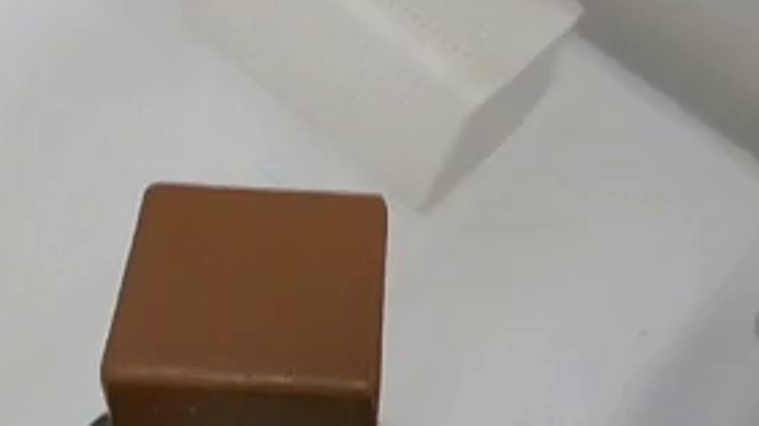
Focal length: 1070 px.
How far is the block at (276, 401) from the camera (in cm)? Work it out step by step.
True size ≈ 2.9 cm
Endpoints: (107, 389), (374, 409)
Size in pixels = √((374 - 107)² + (409 - 389)²) = 268 px
Distance = focal length × true size / size in pixels = 1070 × 2.9 / 268 = 11.6 cm
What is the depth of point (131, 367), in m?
0.113
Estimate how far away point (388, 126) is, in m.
0.629
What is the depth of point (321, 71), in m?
0.638
